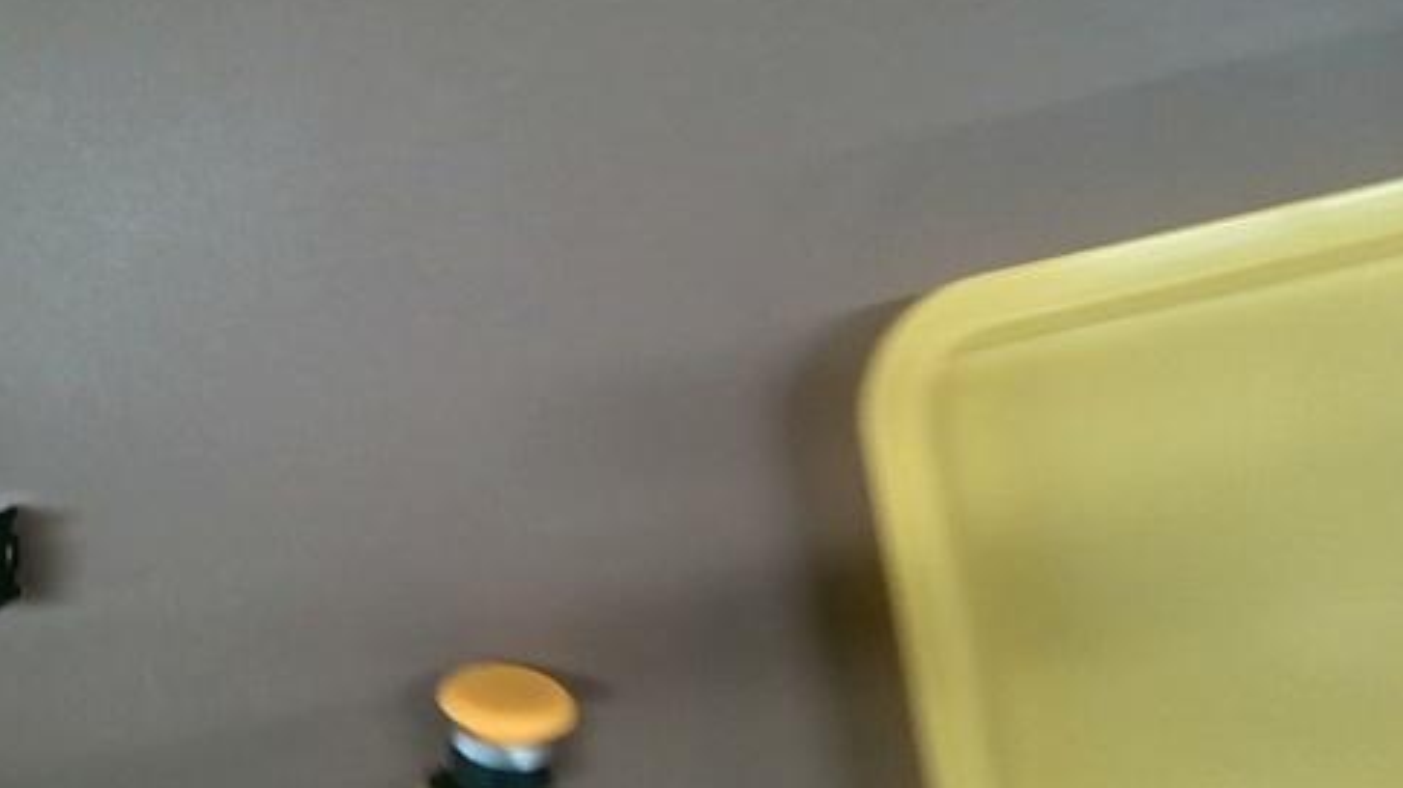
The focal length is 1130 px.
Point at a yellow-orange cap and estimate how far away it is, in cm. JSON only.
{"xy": [508, 705], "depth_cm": 32.3}
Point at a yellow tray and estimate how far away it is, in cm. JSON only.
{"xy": [1172, 459], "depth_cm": 33.1}
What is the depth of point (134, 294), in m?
0.33
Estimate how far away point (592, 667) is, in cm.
34.5
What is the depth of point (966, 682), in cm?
31.1
